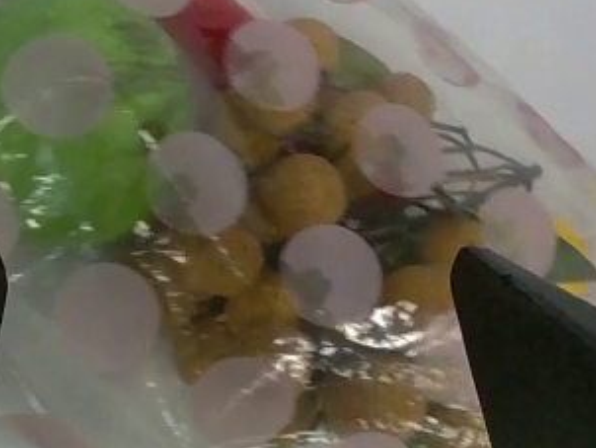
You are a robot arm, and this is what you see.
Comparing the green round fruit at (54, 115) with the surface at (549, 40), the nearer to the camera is the green round fruit at (54, 115).
